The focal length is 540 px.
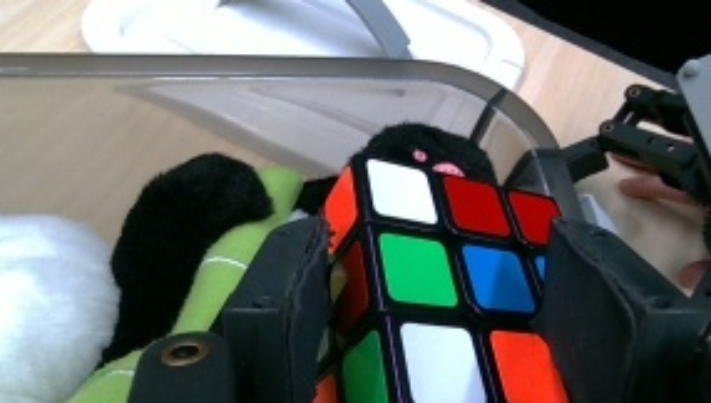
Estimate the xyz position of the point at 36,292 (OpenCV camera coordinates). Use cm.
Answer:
(-7.4, 2.1, 12.9)

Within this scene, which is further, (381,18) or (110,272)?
(381,18)

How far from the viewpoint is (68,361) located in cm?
12.2

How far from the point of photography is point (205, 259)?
0.126 m

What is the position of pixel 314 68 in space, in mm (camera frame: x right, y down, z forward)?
(-11, -37, 156)

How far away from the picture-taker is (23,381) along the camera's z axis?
0.114 metres

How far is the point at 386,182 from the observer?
11.0 centimetres

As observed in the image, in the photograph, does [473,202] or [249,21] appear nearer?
[473,202]

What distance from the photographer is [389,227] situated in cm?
10.0

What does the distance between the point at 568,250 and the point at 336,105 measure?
94 millimetres

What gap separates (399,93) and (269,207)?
0.050m

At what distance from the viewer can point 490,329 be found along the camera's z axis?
0.093 m

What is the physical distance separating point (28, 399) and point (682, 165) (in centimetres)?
25.7

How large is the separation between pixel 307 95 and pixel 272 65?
0.012 meters

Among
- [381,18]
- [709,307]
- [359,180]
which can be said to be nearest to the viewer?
[359,180]

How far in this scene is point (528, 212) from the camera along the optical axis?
121mm

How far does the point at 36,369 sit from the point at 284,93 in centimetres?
9.2

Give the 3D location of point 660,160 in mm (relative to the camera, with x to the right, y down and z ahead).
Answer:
(146, -20, 250)

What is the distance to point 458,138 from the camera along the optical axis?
155mm

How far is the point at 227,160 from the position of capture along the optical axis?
14.7cm

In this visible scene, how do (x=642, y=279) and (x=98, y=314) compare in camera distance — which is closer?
(x=642, y=279)

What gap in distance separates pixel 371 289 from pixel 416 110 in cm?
8.5

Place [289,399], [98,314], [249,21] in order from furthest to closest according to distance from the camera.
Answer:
[249,21] > [98,314] > [289,399]
